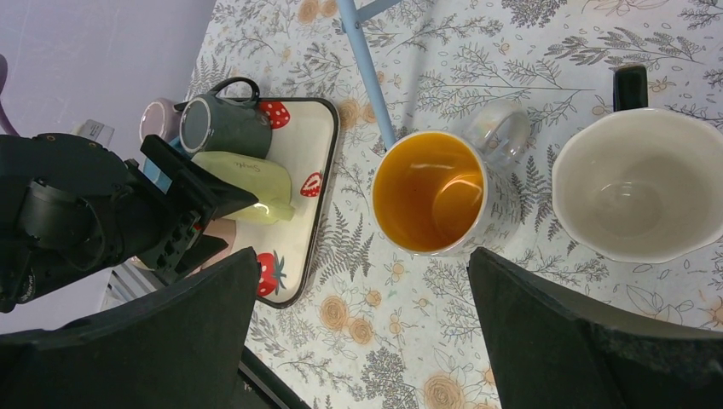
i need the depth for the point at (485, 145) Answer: 24.8 cm.
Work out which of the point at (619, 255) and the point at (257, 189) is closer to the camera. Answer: The point at (619, 255).
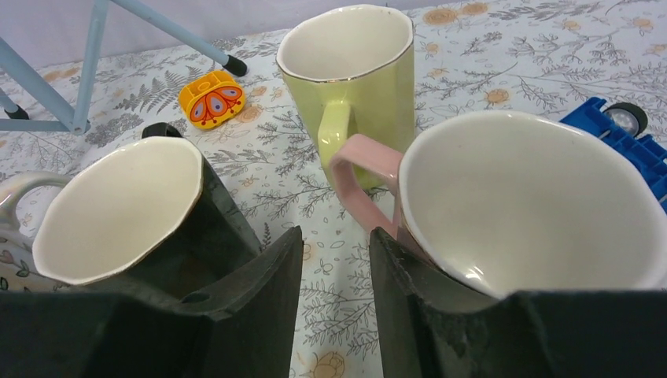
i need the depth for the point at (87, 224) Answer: 17.2 cm.
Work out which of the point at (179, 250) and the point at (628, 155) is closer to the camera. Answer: The point at (179, 250).
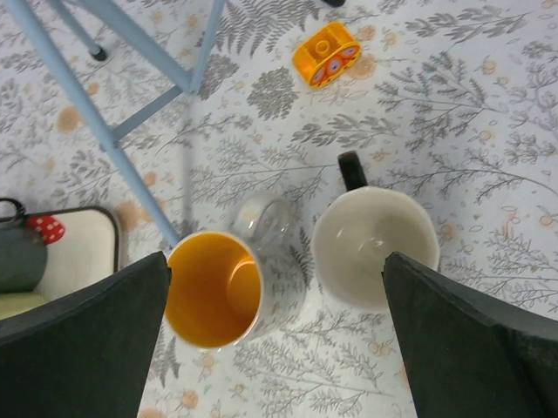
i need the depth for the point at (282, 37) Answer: 43.2 cm.
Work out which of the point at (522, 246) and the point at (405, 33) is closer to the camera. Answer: The point at (522, 246).
